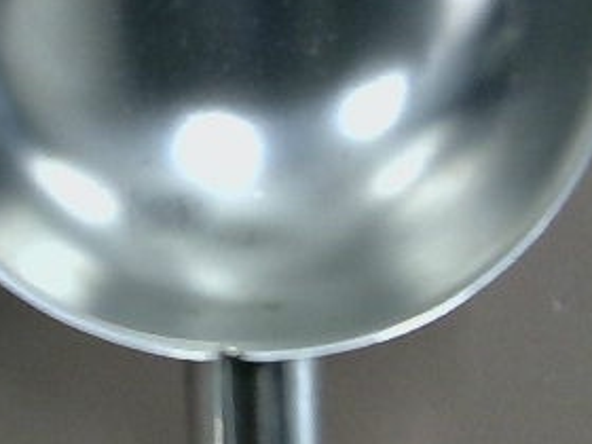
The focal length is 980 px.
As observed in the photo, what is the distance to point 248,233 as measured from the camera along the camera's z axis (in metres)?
0.14

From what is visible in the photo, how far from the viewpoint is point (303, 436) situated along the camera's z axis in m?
0.17

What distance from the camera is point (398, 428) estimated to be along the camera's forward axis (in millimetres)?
185

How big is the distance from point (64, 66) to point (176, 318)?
0.133 ft

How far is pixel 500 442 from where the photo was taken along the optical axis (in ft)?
0.62

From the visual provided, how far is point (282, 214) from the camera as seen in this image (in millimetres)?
142

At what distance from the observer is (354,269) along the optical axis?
139mm

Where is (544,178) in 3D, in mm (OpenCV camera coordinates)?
(35, -6, 148)

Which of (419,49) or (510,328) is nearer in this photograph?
(419,49)

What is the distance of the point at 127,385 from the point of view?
0.567ft

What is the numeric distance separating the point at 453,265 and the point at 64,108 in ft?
0.20

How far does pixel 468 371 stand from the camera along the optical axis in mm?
186

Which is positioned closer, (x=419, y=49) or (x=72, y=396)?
(x=419, y=49)

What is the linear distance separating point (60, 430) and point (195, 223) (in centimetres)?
5.7

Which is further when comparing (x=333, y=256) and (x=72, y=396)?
(x=72, y=396)

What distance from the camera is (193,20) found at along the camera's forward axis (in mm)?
146

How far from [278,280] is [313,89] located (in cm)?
3.1

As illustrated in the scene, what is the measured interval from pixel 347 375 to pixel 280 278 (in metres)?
0.05

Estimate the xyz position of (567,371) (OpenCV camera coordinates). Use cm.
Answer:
(4.9, 2.7, 19.0)

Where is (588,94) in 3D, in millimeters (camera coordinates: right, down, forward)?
(43, -19, 151)

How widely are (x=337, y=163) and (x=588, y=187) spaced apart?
0.191 feet
